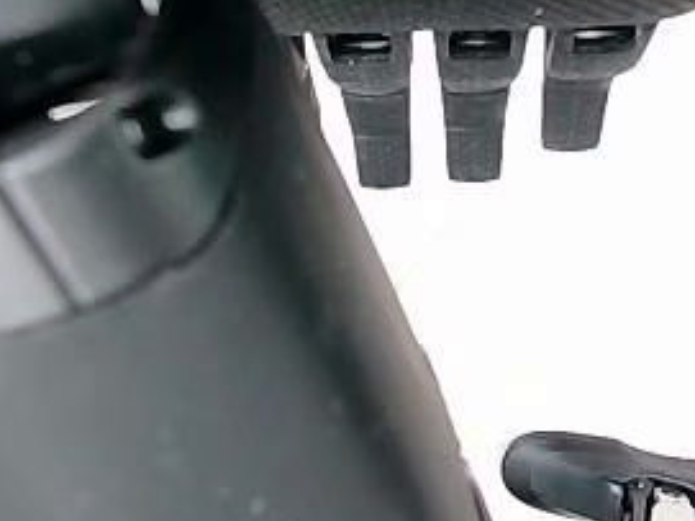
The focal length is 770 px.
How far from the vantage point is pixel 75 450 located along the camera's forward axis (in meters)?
0.062

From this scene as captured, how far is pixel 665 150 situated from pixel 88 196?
590mm

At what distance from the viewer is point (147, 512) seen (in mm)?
65

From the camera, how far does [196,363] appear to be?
0.200 ft

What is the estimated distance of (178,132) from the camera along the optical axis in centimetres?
5.6

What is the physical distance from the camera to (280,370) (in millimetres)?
65

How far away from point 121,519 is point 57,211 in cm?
2.7

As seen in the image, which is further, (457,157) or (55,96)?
(457,157)

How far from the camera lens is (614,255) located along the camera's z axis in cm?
59.7

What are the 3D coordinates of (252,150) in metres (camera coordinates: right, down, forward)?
(-0.007, -0.009, 0.061)

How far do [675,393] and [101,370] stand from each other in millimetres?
606

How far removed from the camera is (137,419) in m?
0.061

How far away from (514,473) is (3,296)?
24.21 inches

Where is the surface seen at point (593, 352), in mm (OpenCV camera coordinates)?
(196, 73, 608)

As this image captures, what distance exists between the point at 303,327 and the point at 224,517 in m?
0.018

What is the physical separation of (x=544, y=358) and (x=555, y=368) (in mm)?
11

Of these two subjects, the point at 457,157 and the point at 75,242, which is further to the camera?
the point at 457,157

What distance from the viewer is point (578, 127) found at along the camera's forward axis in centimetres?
15.2

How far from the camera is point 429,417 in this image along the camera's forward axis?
0.264ft

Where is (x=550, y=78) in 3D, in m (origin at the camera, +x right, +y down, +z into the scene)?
(0.038, -0.034, 0.143)
